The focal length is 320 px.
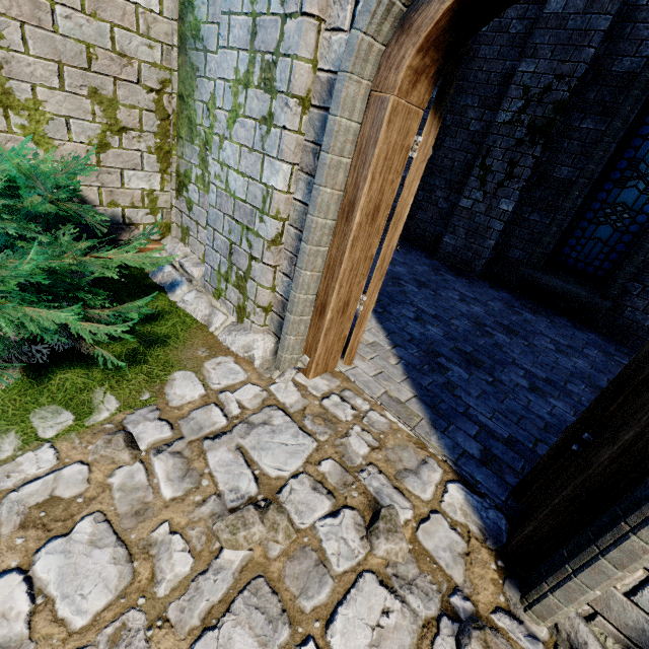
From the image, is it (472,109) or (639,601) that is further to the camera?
(472,109)

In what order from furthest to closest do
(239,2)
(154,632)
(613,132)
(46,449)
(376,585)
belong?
(613,132) > (239,2) > (46,449) > (376,585) > (154,632)

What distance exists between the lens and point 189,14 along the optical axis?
9.34ft

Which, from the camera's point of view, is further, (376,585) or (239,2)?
(239,2)

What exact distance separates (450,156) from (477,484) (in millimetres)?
6637

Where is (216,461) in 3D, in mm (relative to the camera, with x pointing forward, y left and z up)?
(1977, 658, -837)

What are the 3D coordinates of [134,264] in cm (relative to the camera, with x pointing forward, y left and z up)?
(246, 144, 46)

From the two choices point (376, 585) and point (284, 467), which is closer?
point (376, 585)

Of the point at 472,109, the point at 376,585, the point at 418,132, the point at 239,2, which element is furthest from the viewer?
the point at 418,132

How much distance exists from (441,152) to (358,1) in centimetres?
599

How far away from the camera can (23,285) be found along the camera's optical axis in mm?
1853

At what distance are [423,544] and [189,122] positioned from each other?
401cm

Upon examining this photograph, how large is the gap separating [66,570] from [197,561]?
1.87 ft

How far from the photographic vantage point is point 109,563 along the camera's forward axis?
5.02 feet

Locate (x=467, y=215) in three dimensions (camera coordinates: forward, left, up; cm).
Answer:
(650, -288, 218)

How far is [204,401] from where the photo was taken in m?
2.32

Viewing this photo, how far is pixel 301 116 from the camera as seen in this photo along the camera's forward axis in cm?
204

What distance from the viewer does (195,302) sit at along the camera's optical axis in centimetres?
319

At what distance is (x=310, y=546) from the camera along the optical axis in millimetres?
1691

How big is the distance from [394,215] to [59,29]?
9.89 ft

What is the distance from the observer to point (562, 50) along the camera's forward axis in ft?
16.6

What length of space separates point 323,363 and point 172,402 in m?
1.19

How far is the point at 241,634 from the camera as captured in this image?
1410 mm
